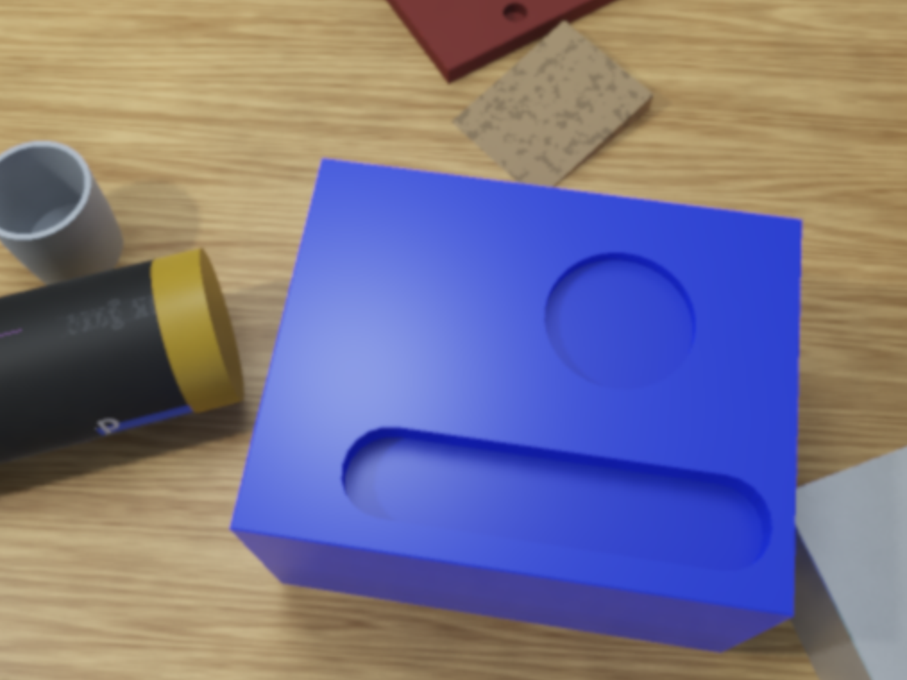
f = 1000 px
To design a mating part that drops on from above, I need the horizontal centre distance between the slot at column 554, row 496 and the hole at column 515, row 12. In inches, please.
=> approx. 9 in
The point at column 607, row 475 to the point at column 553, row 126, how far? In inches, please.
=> approx. 7 in
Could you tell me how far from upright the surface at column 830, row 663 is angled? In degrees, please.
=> approx. 0 deg
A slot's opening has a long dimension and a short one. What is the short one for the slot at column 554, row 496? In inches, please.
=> approx. 1 in
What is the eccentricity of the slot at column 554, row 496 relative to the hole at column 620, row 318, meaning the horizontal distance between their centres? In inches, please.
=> approx. 2 in
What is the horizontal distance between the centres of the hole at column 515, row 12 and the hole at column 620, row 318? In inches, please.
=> approx. 7 in
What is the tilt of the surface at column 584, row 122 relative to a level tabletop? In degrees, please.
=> approx. 9 deg
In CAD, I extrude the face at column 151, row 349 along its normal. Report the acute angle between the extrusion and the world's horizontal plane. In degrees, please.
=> approx. 58 deg
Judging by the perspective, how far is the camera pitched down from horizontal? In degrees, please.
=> approx. 66 deg
